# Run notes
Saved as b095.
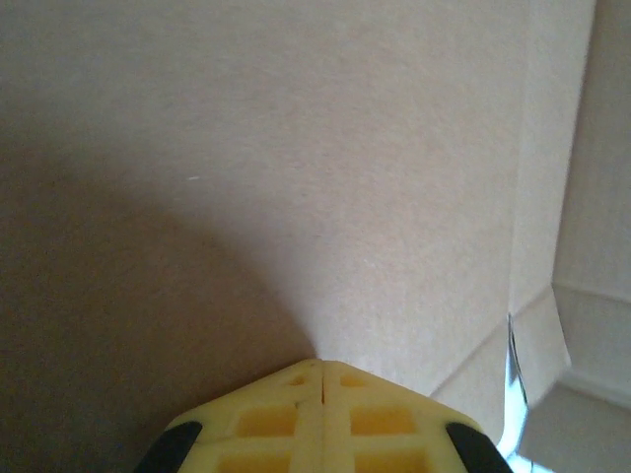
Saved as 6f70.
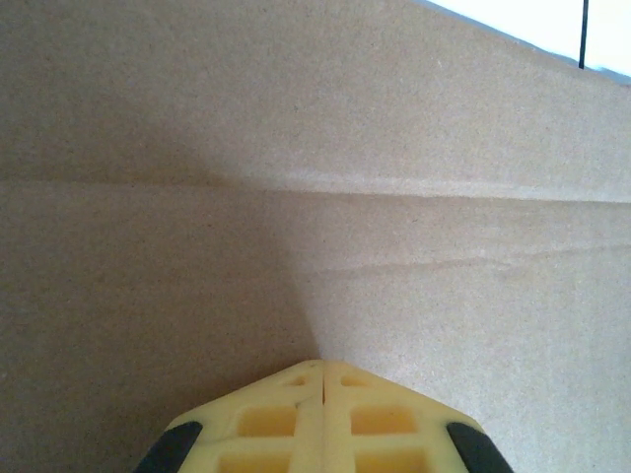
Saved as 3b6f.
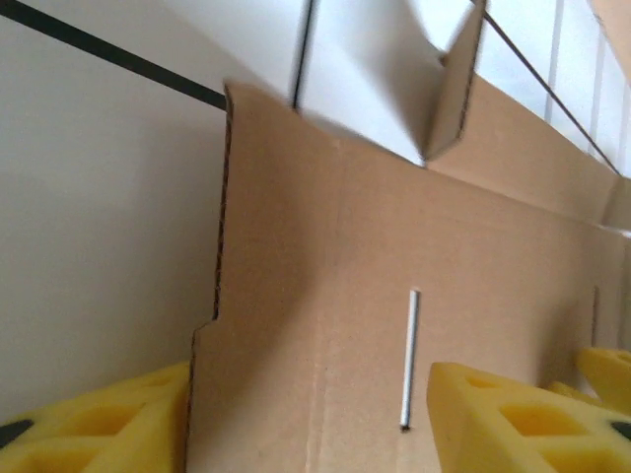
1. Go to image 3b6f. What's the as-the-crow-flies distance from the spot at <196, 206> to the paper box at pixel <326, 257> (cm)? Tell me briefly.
Approximately 4.3cm.
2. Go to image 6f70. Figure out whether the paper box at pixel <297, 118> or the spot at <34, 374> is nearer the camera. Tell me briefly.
Pretty sure it's the spot at <34, 374>.
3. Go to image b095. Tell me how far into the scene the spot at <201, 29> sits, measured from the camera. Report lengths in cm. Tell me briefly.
Depth: 6.5cm.
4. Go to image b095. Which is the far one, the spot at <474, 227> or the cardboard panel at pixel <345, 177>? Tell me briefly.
That's the spot at <474, 227>.
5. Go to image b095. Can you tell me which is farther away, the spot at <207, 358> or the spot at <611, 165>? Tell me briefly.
Looks like the spot at <611, 165>.
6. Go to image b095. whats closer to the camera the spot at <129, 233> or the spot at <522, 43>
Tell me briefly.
The spot at <129, 233>, it seems.
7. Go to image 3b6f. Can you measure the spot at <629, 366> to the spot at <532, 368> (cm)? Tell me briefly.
Around 9.9cm.
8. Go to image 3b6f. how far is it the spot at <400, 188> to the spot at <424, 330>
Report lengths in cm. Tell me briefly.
My estimate is 5.9cm.
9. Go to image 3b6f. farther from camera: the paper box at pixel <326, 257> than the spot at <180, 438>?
Yes.
